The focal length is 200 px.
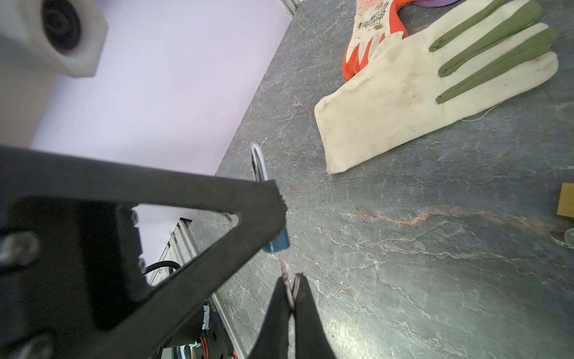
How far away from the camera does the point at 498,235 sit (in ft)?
0.557

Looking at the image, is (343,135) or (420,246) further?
(343,135)

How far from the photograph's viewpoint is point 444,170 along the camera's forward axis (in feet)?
0.694

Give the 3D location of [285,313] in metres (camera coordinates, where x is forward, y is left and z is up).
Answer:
(0.071, 0.002, -0.047)

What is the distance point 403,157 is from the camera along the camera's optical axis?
0.803ft

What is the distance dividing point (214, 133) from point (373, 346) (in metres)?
0.569

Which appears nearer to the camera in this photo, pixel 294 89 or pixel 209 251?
pixel 209 251

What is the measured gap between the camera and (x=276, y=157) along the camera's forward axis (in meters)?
0.415

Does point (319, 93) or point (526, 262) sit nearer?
point (526, 262)

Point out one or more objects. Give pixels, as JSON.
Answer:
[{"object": "silver key", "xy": [283, 268]}]

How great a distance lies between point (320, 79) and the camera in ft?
1.346

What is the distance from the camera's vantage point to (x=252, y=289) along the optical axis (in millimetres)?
330

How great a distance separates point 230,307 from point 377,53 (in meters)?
0.453

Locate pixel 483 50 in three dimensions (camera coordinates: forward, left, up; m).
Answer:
(0.217, -0.209, 0.124)

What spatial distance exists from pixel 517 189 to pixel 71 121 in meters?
0.709

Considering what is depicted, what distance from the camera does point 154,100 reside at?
1.628ft

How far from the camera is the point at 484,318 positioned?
159 mm

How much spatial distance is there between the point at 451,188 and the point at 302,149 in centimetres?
22.6
